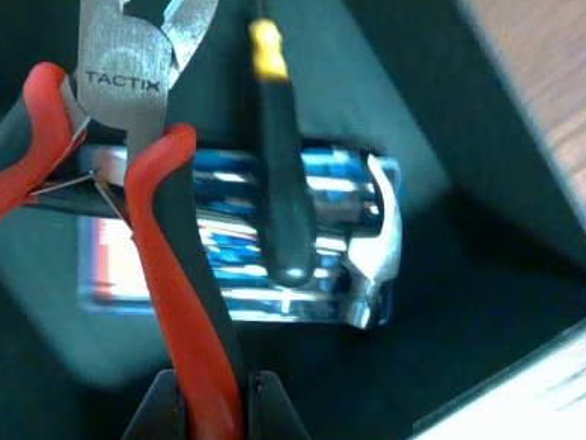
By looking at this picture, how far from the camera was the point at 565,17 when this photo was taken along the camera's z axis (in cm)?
22.8

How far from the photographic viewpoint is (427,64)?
179 mm

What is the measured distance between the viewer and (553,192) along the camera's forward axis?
0.16 metres

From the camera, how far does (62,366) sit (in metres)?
0.21

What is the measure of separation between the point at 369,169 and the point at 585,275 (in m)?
0.08

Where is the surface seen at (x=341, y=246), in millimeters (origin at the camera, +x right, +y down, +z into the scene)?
(18, 10, 197)

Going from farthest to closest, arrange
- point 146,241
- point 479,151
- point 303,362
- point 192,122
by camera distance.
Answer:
point 303,362 > point 192,122 > point 479,151 > point 146,241

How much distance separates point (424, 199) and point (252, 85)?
0.297 feet

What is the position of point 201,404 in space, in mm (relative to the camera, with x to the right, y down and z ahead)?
(-15, 31, 80)

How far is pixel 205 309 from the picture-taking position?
81 millimetres

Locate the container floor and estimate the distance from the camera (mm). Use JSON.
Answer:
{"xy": [446, 165], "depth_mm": 218}

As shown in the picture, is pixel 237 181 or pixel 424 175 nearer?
pixel 237 181

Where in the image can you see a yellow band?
(268, 51)

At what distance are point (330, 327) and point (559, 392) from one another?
11.7cm

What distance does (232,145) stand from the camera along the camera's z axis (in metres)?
0.21

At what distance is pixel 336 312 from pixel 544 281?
7.7 centimetres

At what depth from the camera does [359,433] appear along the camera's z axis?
0.17m

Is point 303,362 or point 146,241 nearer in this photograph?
point 146,241

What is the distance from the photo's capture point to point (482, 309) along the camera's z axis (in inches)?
7.65
